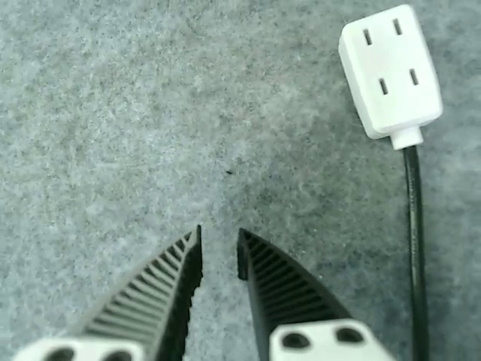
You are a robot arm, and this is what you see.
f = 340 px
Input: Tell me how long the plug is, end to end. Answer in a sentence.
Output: At its longest, the plug measures roughly 56 mm.
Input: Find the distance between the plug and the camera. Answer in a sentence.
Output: The camera is separated from the plug by 137 mm.
